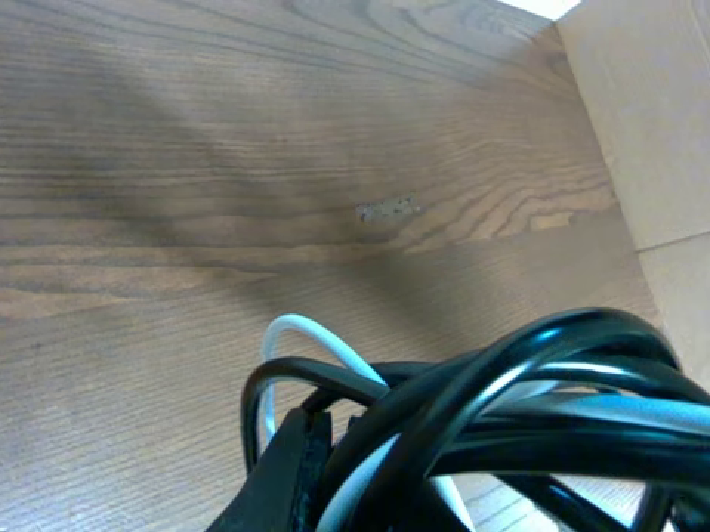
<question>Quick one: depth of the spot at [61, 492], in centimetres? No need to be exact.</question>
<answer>Approximately 25 cm.</answer>
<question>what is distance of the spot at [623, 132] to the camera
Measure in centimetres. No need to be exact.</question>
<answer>Around 76 cm.</answer>
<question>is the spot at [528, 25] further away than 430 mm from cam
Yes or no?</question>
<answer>yes</answer>
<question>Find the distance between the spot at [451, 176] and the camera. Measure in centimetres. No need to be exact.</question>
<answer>About 53 cm from the camera.</answer>
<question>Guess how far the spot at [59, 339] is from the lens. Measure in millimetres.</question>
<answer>273 mm or so.</answer>
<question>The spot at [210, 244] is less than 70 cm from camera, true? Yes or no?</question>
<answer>yes</answer>
